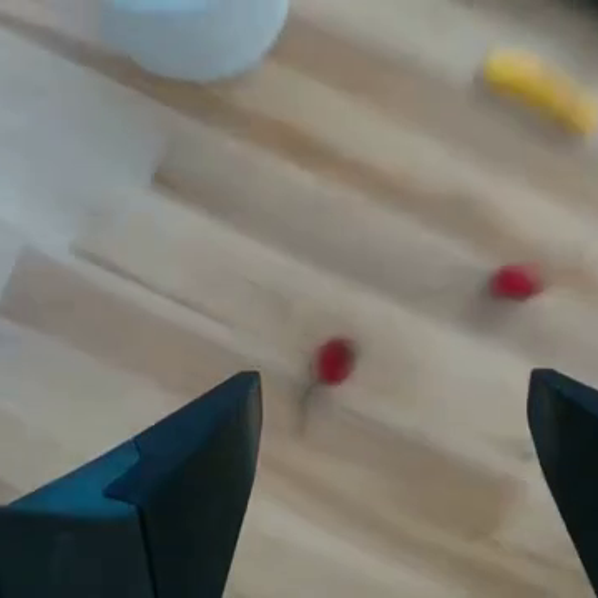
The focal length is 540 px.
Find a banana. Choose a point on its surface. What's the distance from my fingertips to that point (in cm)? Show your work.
Where the fingertips would meet: pixel (402, 394), depth ≈ 10.9 cm
Banana: pixel (539, 88), depth ≈ 29.6 cm
Ahead = object depth - fingertip depth = 29.6 - 10.9 = 18.7 cm
Right of the fingertips ≈ 9.4 cm
Down from the fingertips ≈ -13.6 cm
Straight-line distance = √(ahead² + right² + down²) = √(18.7² + 9.4² + (-13.6)²) = 25.0 cm
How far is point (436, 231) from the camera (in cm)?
29.4
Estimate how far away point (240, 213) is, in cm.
28.5
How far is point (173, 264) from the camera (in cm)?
28.3
